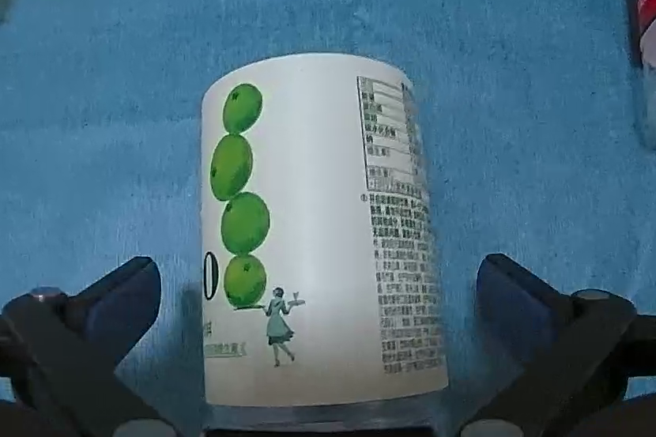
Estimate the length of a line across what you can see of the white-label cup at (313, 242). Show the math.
Actual span: about 5.4 cm
Opposite edges: (202, 249), (433, 236)
Span in the image = sqrt((433 - 202)^2 + (249 - 236)^2) = 231 px
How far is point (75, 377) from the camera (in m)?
0.072
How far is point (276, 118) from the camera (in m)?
0.132
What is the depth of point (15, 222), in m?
0.190
